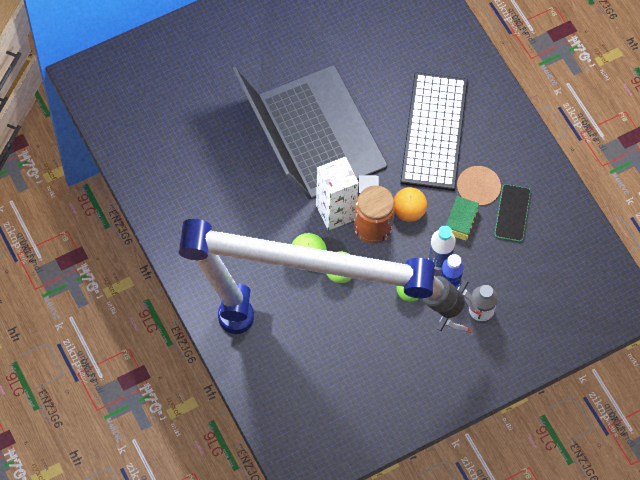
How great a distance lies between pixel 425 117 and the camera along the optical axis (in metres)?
4.541

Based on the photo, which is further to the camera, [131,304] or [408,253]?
[131,304]

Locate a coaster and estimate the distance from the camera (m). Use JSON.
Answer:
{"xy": [479, 185], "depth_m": 4.480}

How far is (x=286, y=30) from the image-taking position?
4650 millimetres

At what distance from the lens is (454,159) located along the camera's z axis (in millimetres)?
4496

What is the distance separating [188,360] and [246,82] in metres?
0.898

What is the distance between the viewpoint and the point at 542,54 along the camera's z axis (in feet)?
17.684

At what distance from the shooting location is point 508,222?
174.65 inches

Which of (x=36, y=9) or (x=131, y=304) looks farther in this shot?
(x=131, y=304)

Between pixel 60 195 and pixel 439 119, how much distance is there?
1196mm

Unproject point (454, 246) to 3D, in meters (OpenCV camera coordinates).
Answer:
(0.307, 0.015, 4.313)

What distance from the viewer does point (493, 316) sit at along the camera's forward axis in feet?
14.257

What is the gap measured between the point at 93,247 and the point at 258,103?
35.11 inches

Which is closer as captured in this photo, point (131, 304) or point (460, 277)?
point (460, 277)

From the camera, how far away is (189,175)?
4480mm

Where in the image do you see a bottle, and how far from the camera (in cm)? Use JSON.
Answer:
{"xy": [453, 270], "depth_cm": 428.7}

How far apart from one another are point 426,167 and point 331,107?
0.907ft

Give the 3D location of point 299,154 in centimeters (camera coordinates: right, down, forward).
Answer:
(-4.9, -20.3, 449.6)

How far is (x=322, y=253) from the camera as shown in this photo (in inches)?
156.46
